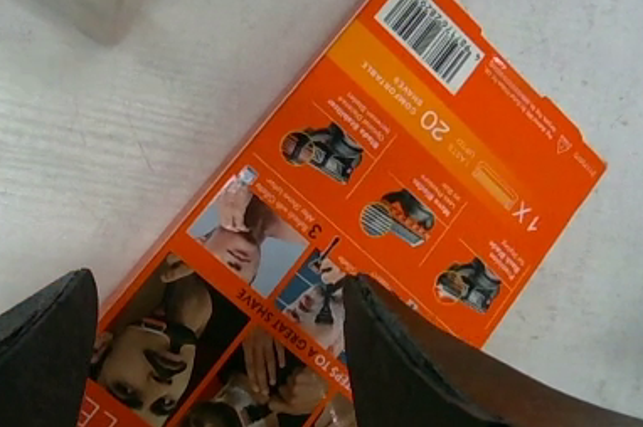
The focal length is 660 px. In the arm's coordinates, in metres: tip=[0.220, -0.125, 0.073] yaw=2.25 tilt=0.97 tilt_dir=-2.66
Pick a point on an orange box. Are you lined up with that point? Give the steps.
Orange box: at (413, 167)
Going straight down, the gripper lands at: (192, 278)
Offset right in the picture ≈ 0.067 m
Offset up in the picture ≈ 0.033 m
Picture right, in the arm's axes = (cos(yaw), sin(yaw)) = (cos(2.25), sin(2.25)) = (-0.628, 0.778)
Picture up, in the arm's axes = (-sin(yaw), cos(yaw)) = (-0.778, -0.628)
Move = offset right · picture right + offset up · picture up = 0.067 · (-0.628, 0.778) + 0.033 · (-0.778, -0.628) = (-0.068, 0.031) m
Target = tip + move = (0.220, -0.125) + (-0.068, 0.031) = (0.152, -0.094) m
Distance to move = √((-0.068)² + 0.031²) = 0.075 m
Lined up (within 0.02 m)? 0.075 ≥ 0.02, so no
